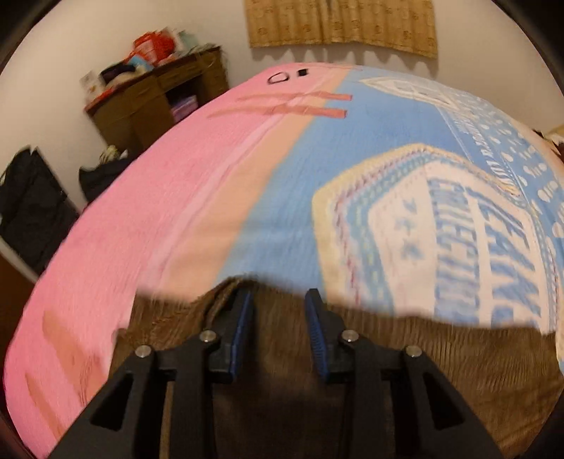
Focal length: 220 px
From the camera, how far is the surface at (245, 412), in millimeters?
Answer:
80mm
How far are the wooden desk at (151, 102) and the surface at (193, 94) from each other, in millimeters?
Answer:
570mm
Tell me: the surface at (193, 94) or the surface at (252, 114), which is nearer the camera?
Answer:
The surface at (252, 114)
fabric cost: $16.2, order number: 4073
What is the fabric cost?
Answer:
The fabric cost is $16.2.
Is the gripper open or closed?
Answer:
I can't tell, because no gripper fingers are clearly visible.
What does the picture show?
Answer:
A large surface covered in pink, blue and white patterned cloth, with brown fabric with dark straps in front and wooden furniture behind.
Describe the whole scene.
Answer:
A broad surface covered with a pink, blue and white patterned cloth fills most of the view. Brown fabric with dark, studded straps lies across the front. Behind it on the left is a wooden piece of furniture with items on top, against a pale wall.
Let me know the depth of the wooden desk at (151, 102). In millimeters, please.
Answer:
941mm
